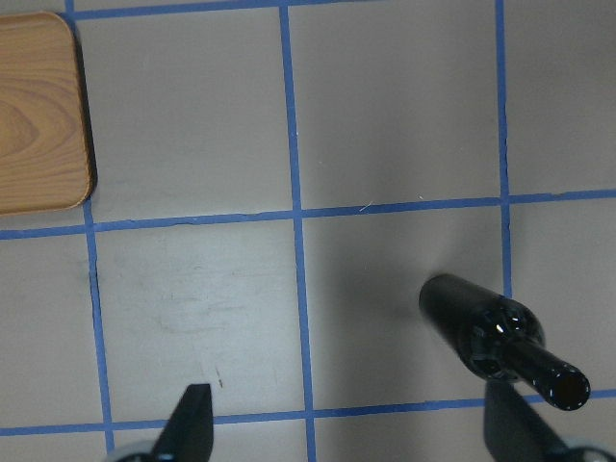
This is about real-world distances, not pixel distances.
* **est. distance the point at (x=117, y=148) to the point at (x=66, y=285):** 7 inches
* **closer to camera (the point at (x=331, y=149) vs the point at (x=491, y=444)):** The point at (x=491, y=444)
* **est. distance the point at (x=93, y=367) to the point at (x=331, y=149):** 15 inches
* **the point at (x=583, y=183) camera depth:** 20 inches
* **the point at (x=66, y=285) observed depth:** 20 inches
* **distance between the point at (x=18, y=295) and the point at (x=491, y=444):** 22 inches
* **measured depth of the point at (x=93, y=367):** 21 inches
